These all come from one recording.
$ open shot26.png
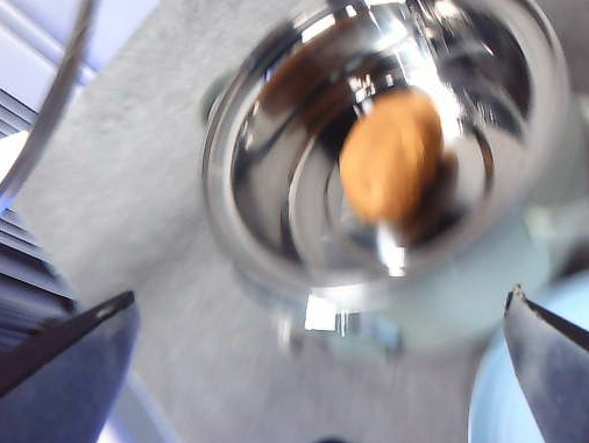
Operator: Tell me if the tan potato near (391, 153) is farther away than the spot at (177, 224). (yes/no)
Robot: no
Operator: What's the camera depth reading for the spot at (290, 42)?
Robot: ~38.4cm
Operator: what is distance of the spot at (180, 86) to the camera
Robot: ~65.7cm
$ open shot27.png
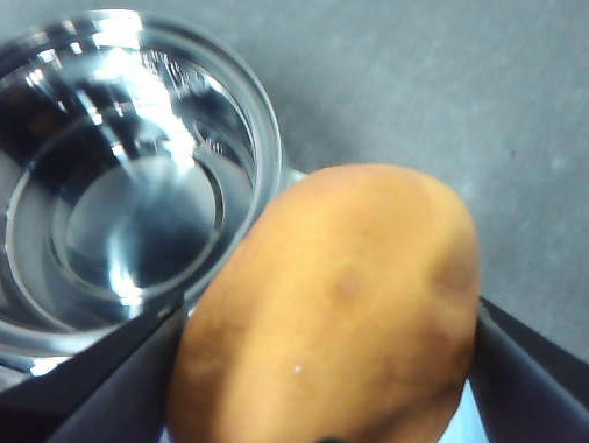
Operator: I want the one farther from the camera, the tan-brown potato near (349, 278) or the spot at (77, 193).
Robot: the spot at (77, 193)
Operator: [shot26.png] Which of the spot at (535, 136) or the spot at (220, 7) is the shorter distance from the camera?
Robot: the spot at (535, 136)
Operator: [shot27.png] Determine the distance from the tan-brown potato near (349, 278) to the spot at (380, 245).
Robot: ~0.9cm
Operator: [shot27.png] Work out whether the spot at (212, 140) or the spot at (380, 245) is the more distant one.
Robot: the spot at (212, 140)
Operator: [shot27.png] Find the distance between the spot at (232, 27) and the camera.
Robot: ~52.7cm
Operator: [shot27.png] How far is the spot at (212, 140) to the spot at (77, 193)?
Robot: ~11.6cm
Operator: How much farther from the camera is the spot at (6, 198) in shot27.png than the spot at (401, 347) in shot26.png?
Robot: 6.2cm
